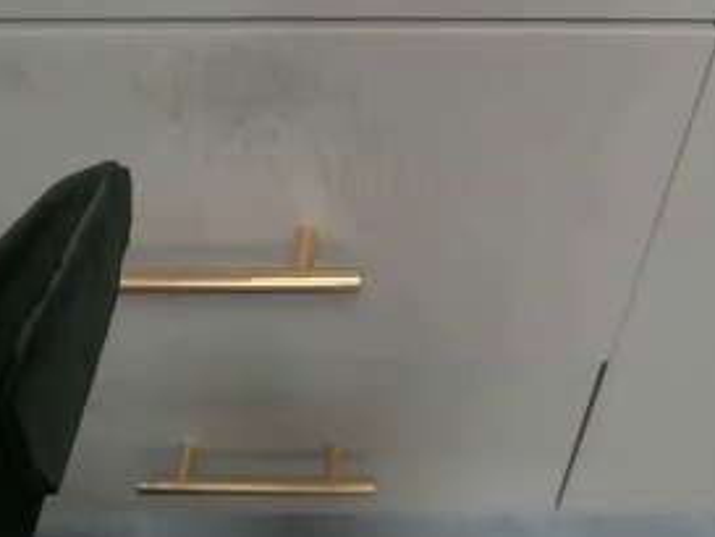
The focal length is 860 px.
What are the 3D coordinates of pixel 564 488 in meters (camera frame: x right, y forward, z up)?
(0.171, 0.710, -0.180)

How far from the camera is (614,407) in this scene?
0.602m

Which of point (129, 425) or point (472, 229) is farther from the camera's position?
point (129, 425)

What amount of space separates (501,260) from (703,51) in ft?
0.523

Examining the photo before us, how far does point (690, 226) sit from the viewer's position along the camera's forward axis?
442 mm

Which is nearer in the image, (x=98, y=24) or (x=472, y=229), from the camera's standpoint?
(x=98, y=24)

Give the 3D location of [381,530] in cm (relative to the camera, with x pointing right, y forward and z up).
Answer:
(2.2, 75.7, -22.5)

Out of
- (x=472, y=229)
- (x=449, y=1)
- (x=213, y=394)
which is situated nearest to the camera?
(x=449, y=1)

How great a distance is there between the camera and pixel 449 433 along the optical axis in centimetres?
64.6

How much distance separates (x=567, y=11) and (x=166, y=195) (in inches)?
8.11

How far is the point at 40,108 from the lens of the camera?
0.369 metres

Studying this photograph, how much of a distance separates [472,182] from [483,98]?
0.056 metres

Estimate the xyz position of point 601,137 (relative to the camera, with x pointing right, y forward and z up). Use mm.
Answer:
(113, 389, 61)

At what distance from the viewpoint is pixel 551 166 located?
40.6 centimetres

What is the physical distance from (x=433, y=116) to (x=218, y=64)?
0.097m

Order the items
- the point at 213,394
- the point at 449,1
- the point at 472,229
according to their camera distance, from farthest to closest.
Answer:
the point at 213,394
the point at 472,229
the point at 449,1

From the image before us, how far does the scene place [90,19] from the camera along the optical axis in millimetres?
330

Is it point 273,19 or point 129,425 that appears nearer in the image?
point 273,19

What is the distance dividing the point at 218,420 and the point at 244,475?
0.334 ft

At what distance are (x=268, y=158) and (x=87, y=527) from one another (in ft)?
1.671

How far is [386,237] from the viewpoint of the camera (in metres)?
0.446

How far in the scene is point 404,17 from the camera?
332 mm

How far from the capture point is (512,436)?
25.41 inches
